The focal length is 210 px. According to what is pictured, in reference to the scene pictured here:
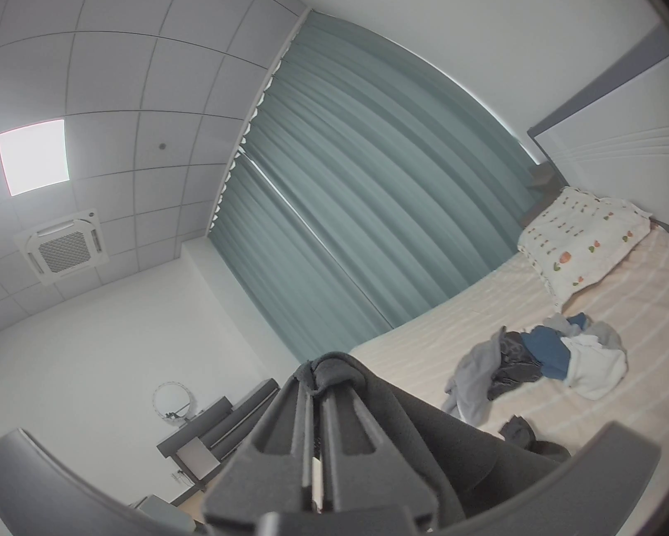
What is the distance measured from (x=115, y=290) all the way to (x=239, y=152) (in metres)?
2.572

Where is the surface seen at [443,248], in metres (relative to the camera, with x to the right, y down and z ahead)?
(0.819, -0.138, 1.524)

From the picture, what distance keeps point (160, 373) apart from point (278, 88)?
3.521m

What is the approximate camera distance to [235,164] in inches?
90.31

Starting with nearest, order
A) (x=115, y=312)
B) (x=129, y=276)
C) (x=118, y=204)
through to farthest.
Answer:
(x=118, y=204)
(x=115, y=312)
(x=129, y=276)

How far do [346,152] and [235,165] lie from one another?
1.504 metres

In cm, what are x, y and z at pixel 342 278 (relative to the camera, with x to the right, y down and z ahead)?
(8.1, 9.8, 206.8)

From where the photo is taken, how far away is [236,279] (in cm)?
303.5

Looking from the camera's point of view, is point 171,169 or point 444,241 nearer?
point 444,241

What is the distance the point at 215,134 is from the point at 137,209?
1201 millimetres

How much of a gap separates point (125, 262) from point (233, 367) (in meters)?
2.091

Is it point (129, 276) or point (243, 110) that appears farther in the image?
point (129, 276)

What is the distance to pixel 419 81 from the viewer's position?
45.80 inches

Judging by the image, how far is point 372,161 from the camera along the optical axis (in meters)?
1.555

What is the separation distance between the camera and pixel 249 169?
219.7 centimetres

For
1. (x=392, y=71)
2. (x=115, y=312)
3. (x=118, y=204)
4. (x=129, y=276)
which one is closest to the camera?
(x=392, y=71)

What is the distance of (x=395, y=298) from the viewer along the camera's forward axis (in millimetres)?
1862

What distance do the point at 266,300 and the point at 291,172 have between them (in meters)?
1.707

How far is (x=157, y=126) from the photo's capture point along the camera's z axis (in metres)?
1.240

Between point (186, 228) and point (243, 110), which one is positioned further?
point (186, 228)

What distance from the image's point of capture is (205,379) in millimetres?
2312

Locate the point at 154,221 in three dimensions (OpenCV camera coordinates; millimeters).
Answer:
(-2176, -558, 2037)

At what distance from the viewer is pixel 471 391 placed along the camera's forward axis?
1.592ft
